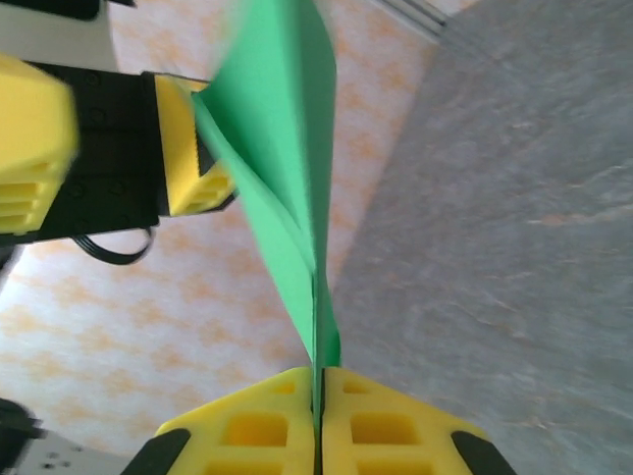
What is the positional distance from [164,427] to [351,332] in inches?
21.40

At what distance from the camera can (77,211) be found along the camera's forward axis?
0.530 feet

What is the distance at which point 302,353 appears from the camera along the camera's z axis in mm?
760

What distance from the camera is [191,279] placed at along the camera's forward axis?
711 millimetres

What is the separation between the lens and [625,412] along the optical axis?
0.241 metres

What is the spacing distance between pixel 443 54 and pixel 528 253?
0.427 m

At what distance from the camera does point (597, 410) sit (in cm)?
25.5

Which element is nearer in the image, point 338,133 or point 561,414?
point 561,414

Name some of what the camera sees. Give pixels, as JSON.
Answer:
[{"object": "paper", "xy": [286, 148]}]

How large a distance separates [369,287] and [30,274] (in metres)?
0.546

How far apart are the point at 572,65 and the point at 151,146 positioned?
0.399 m

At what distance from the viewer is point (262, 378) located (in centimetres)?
77.9

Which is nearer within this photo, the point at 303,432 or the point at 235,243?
the point at 303,432

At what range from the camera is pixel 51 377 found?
2.251 feet

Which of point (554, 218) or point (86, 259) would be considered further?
point (86, 259)

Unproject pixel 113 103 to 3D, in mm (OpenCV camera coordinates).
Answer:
(-86, -57, 168)

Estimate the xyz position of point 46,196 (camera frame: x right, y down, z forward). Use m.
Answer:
(-0.075, -0.012, 0.111)

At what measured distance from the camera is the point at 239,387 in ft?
2.531
